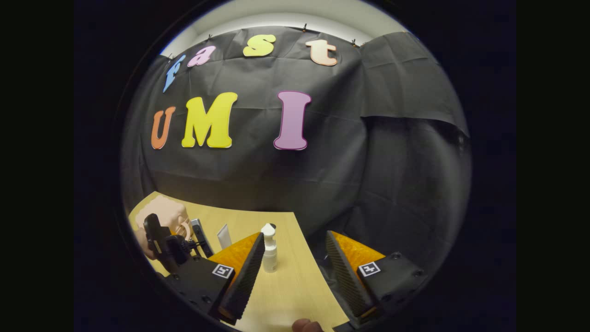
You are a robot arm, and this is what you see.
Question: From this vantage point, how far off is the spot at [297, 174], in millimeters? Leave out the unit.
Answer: 794

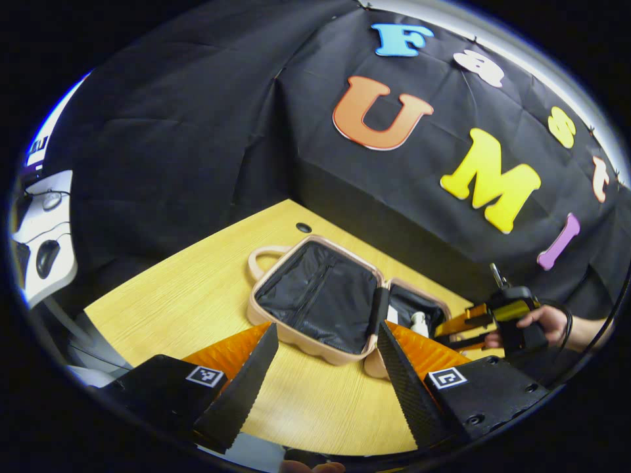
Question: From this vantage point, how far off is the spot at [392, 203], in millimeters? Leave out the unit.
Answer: 664

